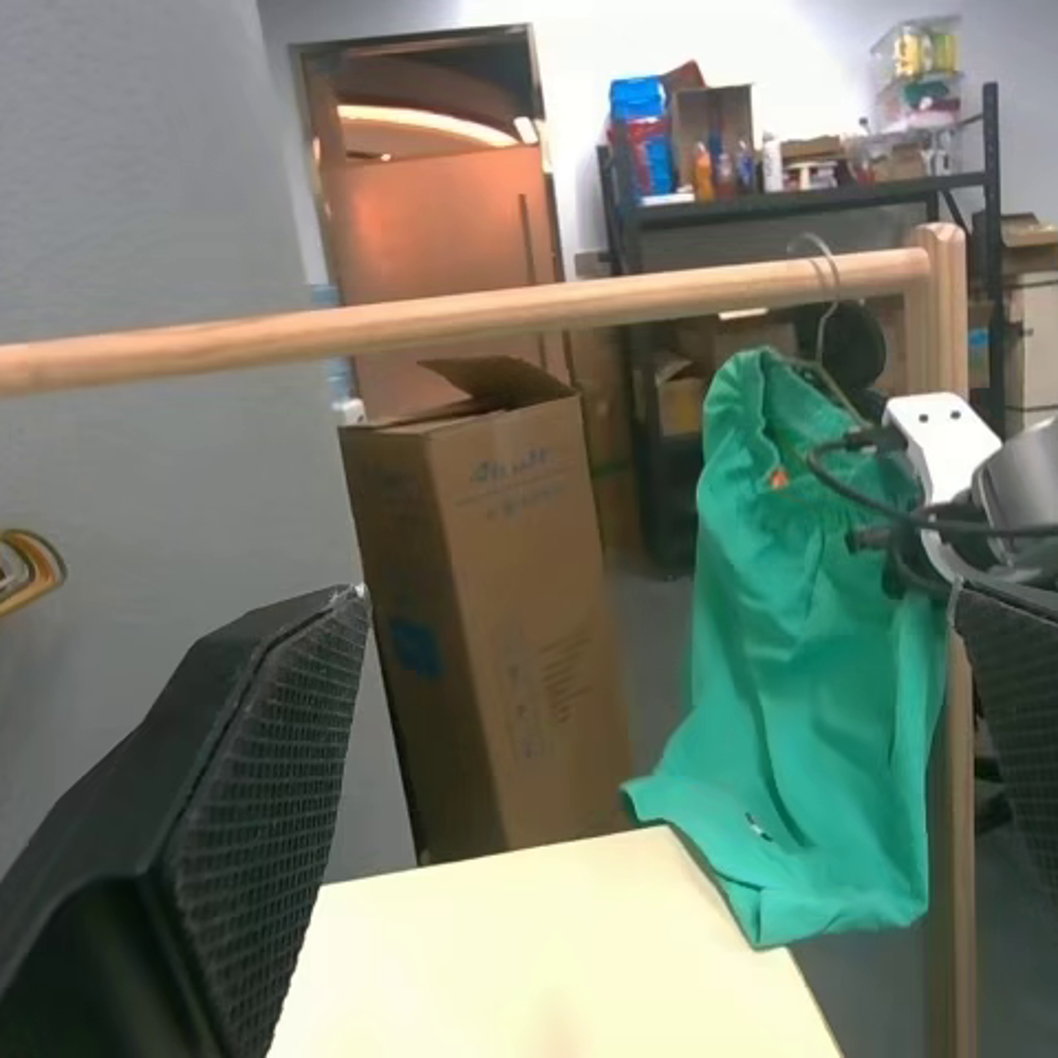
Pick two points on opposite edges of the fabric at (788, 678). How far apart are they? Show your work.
Real size ≈ 27.3 cm
Endpoints: (767, 944), (813, 387)
Apparent size = √((813 − 767)² + (944 − 387)²) = 559 px
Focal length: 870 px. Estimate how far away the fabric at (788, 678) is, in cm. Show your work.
Depth = focal length × real size / apparent size = 870 × 27.3 / 559 = 42.5 cm
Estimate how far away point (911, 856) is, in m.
0.408
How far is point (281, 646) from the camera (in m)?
0.080
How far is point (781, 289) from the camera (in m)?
0.462
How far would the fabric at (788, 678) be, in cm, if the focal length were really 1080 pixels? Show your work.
Depth = focal length × real size / apparent size = 1080 × 27.3 / 559 = 52.7 cm
